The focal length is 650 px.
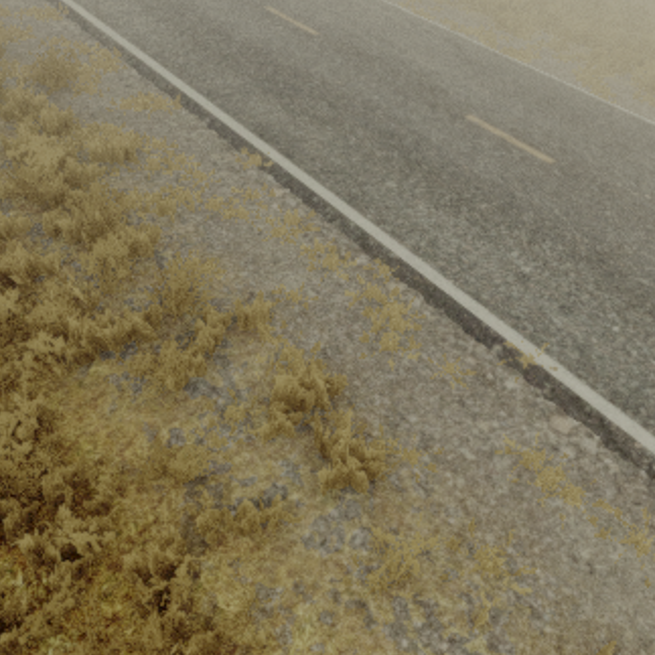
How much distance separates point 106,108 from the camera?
9.73 m

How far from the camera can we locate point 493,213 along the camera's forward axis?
27.8 ft

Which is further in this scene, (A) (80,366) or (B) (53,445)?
(A) (80,366)

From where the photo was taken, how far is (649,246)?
8.32m

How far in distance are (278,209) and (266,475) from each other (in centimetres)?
401

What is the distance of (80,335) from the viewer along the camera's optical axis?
6.13m

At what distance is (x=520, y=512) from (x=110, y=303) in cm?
416

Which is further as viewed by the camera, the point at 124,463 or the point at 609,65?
the point at 609,65

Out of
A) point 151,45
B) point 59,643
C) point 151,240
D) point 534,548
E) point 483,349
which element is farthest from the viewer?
point 151,45

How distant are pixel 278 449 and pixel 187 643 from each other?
63.9 inches

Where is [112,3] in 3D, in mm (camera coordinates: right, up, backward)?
(-4382, 6657, -12860)

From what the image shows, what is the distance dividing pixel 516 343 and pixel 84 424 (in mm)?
4268

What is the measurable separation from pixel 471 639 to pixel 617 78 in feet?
43.8

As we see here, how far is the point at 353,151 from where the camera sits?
936 centimetres

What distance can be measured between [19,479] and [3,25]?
33.7ft

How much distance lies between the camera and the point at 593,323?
23.3 ft

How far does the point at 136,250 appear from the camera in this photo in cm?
724

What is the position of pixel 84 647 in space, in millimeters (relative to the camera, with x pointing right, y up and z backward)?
(-1415, -1851, -3935)

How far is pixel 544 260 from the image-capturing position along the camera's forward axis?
7844mm

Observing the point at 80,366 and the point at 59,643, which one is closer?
the point at 59,643

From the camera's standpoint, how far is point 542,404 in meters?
6.37

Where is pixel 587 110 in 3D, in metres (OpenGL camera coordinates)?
(4.82, 4.05, -11.74)

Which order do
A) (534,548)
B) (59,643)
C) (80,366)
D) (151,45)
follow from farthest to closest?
(151,45), (80,366), (534,548), (59,643)
